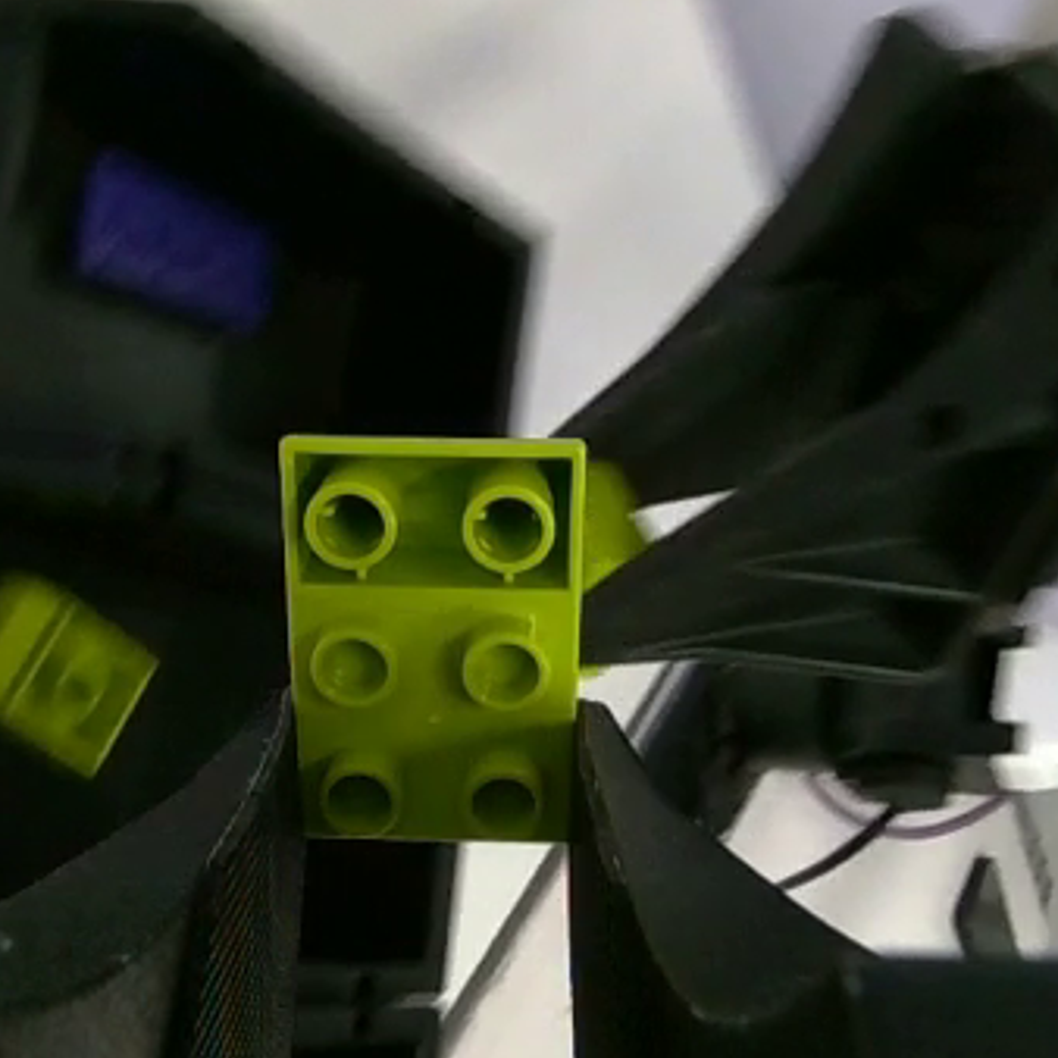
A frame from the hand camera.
the yellow-green lego width (real) (metres): 0.031
distance camera to the yellow-green lego (metres): 0.132
